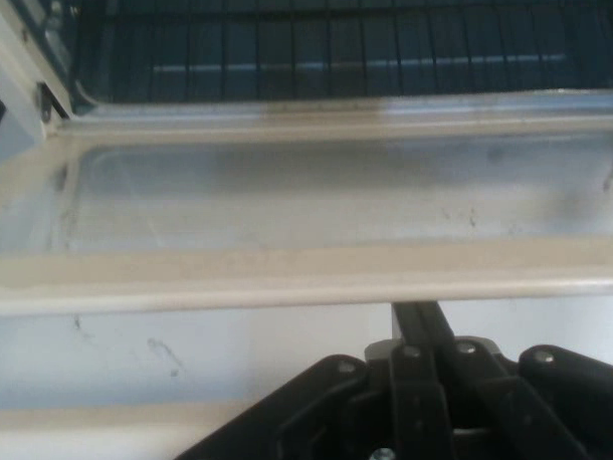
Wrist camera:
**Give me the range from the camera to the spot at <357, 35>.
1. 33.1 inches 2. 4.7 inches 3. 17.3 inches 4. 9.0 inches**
3

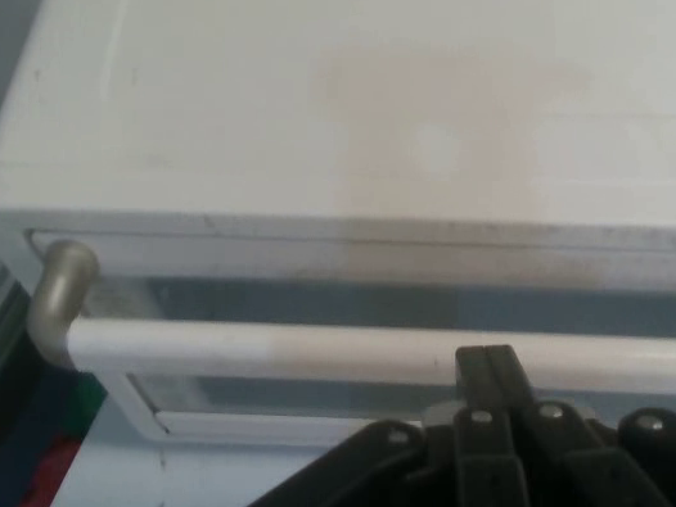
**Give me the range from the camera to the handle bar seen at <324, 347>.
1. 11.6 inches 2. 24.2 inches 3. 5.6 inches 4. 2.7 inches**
1

